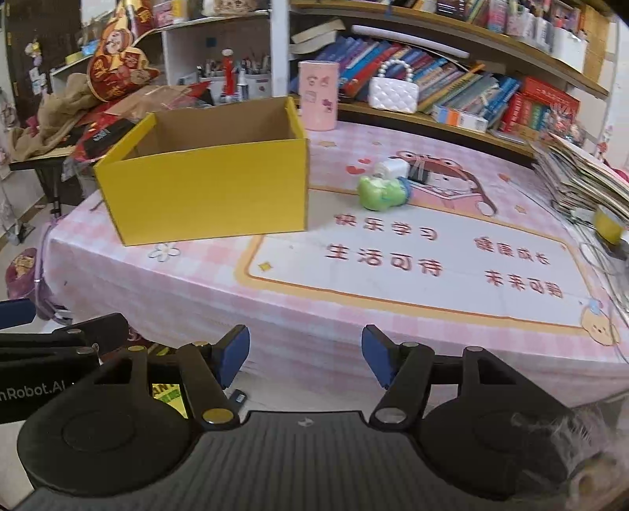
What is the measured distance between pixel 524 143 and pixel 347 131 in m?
0.54

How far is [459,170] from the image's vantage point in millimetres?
526

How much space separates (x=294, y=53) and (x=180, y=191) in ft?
1.99

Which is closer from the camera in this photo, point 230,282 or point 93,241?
point 230,282

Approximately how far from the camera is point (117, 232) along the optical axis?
1.041 feet

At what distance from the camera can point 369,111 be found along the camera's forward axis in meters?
0.68

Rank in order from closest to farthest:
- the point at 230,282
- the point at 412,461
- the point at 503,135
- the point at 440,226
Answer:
the point at 412,461, the point at 230,282, the point at 440,226, the point at 503,135

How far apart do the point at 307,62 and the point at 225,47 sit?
1.923 ft

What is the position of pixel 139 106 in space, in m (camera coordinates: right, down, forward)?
(-0.463, -0.435, 0.650)

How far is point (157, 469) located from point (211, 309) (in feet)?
0.94

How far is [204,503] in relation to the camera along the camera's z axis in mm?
33

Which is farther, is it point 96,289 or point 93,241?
point 96,289

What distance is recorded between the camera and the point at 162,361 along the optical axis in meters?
0.08

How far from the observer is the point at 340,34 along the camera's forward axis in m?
0.62

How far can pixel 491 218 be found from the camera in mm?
402

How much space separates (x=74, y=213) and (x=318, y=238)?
16.98 inches

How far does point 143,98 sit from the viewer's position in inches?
26.26

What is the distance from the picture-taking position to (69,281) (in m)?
0.42

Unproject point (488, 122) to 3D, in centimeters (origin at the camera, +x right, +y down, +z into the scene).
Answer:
(52.5, -39.4, 64.6)

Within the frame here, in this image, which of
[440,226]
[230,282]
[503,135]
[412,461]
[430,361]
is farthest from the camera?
[503,135]

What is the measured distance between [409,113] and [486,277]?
0.54 meters

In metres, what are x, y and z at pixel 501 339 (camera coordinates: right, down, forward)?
(0.205, 0.082, 0.246)

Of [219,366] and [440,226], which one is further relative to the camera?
[440,226]
